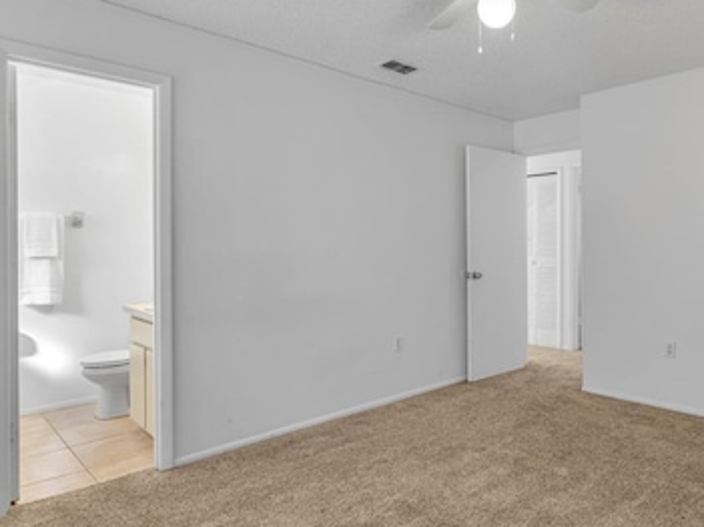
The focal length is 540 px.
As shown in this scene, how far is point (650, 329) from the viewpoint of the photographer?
12.0ft

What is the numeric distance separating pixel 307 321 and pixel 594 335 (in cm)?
221

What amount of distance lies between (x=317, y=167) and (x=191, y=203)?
0.87 m

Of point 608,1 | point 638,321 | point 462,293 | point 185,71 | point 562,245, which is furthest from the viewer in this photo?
point 562,245

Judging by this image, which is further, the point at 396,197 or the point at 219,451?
the point at 396,197

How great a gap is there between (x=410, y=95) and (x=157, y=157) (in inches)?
79.1

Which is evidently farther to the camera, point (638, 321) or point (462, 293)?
point (462, 293)

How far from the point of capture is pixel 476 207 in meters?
4.56

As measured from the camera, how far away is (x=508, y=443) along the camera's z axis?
314cm

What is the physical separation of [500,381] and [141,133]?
366 cm

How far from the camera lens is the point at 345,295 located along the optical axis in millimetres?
3873

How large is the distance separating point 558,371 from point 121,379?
3.52 meters

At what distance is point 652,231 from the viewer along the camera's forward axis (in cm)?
362

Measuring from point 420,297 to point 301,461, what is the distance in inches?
65.9

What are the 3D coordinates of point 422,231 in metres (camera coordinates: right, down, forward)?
(0.59, -0.26, 4.33)

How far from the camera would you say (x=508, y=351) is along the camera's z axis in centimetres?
487

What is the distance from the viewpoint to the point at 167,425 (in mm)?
3137

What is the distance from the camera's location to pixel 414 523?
2342 mm

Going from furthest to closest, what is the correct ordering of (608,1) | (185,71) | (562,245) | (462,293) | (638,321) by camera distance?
(562,245) > (462,293) > (638,321) > (185,71) > (608,1)

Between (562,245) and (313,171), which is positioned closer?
(313,171)

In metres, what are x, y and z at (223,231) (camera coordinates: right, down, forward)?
(-0.70, -0.19, 3.32)

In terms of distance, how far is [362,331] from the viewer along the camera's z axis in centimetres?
397

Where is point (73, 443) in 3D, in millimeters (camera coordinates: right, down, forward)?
(-1639, 1087, 3719)
